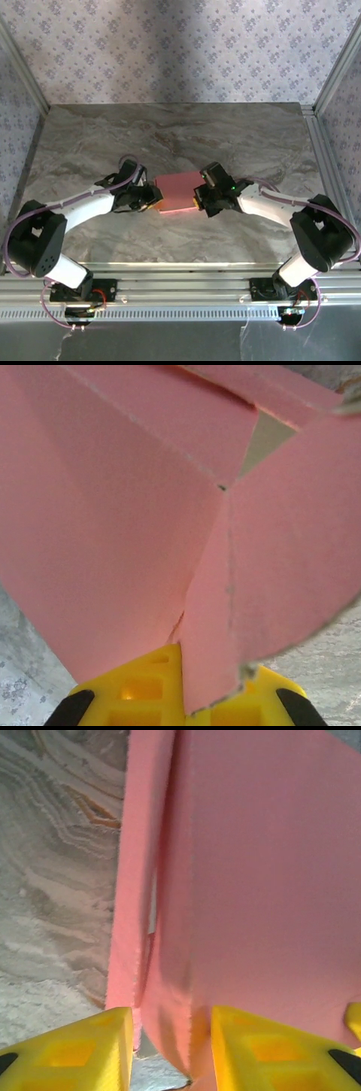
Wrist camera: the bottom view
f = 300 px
depth check: the surface at (198, 989) vs the box at pixel (275, 880), which is farther
the box at pixel (275, 880)
delta depth the surface at (299, 919) vs the surface at (104, 750)?
roughly 0.051 m
Work out how far the surface at (344, 873) is from the camera's viewpoint.
roughly 0.173 m
Need depth of the surface at (241, 794) from the camera.
roughly 0.127 m
Tell me the distance from the viewpoint to the surface at (299, 1006).
roughly 0.152 m
